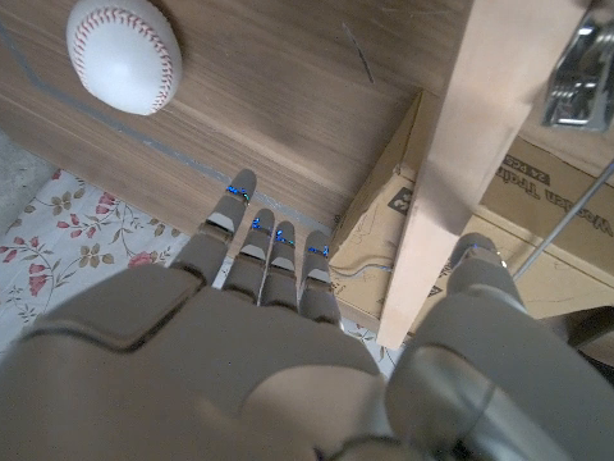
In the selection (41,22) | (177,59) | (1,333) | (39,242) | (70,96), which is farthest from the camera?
(39,242)

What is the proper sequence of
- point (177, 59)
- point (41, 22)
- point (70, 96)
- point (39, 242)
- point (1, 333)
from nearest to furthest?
point (177, 59), point (41, 22), point (70, 96), point (1, 333), point (39, 242)

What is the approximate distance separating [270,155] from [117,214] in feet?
1.530

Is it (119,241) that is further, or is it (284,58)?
(119,241)

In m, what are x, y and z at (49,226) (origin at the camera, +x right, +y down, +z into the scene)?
(-0.520, -0.008, 0.537)

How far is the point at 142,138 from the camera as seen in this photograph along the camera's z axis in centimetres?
34.5

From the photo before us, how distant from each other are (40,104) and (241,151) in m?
0.309

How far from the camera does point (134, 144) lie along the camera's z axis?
36.1 cm

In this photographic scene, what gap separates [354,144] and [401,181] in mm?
96

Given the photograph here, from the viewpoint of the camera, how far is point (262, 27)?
19.1 centimetres

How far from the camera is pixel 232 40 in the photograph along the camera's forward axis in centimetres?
20.4

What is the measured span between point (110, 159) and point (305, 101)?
1.163 ft

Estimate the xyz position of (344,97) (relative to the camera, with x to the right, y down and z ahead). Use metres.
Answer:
(0.027, -0.089, 0.211)

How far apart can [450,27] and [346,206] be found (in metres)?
0.172

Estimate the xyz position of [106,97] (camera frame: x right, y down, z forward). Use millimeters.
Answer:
(-137, -83, 186)

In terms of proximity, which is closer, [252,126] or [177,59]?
[177,59]

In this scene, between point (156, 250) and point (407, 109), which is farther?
point (156, 250)

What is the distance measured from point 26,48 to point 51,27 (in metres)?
0.068

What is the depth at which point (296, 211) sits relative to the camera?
353 mm

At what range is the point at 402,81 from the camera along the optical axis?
0.621ft

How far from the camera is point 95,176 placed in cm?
48.7

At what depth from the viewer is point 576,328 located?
337 millimetres

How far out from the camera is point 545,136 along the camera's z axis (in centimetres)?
19.1
